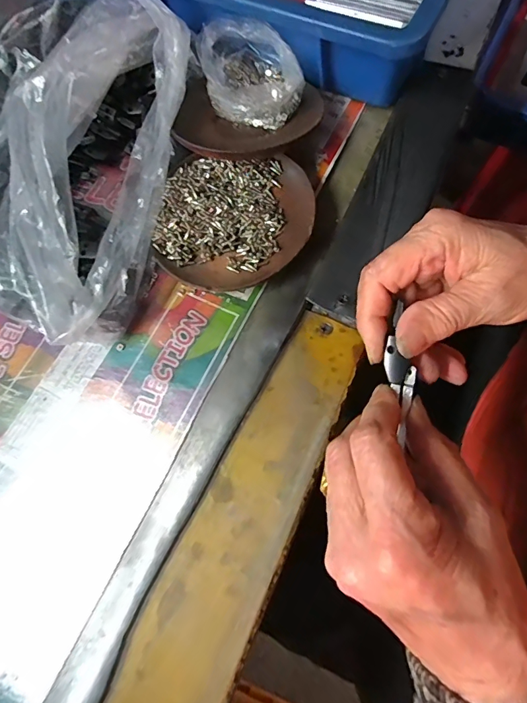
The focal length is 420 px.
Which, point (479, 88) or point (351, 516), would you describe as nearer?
point (351, 516)

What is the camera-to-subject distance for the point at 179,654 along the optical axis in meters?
0.254

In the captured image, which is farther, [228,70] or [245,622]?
[228,70]

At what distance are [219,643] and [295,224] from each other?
23.4cm

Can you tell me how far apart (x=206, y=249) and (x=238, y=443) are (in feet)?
0.414

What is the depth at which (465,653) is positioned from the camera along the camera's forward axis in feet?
0.568

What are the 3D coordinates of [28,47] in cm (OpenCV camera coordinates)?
(-18.7, -24.3, 31.6)

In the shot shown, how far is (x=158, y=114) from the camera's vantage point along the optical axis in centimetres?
27.8

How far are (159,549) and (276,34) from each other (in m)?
0.340

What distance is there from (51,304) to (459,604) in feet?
0.851

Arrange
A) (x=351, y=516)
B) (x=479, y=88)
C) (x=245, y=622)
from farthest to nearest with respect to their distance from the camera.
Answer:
(x=479, y=88) > (x=245, y=622) > (x=351, y=516)

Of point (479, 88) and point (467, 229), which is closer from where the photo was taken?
point (467, 229)

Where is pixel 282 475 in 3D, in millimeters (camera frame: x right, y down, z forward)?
(12, 66, 260)

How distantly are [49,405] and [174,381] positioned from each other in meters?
0.080

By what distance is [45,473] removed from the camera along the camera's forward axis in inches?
11.21

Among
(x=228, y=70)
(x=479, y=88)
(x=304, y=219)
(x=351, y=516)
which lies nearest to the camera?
(x=351, y=516)

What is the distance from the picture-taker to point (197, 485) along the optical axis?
26.5 cm

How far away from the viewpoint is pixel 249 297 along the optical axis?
0.283 m

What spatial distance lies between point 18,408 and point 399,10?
0.401 m

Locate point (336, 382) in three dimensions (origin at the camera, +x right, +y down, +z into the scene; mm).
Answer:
(46, 16, 267)

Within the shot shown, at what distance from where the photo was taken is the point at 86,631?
262mm

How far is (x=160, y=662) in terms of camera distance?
10.05 inches

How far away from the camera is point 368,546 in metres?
0.173
